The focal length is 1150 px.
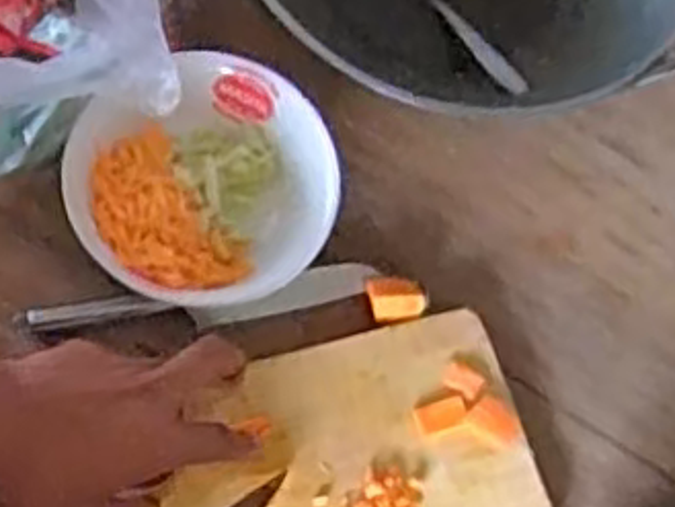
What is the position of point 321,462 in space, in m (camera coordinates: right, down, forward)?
(-0.010, 0.119, 0.662)

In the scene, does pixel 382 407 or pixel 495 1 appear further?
pixel 495 1

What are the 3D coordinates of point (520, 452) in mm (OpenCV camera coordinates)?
(102, 114, 686)

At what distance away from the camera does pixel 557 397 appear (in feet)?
2.43

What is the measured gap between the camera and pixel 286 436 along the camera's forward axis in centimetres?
66.2

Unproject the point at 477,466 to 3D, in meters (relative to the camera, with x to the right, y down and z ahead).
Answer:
(0.077, 0.121, 0.677)

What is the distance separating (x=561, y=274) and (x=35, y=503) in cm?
36.9

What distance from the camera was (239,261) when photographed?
692 mm

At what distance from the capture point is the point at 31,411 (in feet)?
1.77

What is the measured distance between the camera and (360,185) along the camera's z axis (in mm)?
758

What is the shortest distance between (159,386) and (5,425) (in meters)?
0.09

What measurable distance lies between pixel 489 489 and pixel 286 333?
5.67 inches

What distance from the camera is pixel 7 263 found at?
70.2 centimetres

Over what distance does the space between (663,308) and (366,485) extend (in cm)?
22.9

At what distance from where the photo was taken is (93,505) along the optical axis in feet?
1.84

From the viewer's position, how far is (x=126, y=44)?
0.61 meters

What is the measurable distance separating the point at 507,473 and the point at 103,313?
0.25 m

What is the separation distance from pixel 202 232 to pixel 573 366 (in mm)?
247

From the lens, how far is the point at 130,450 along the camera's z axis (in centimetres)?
56.7
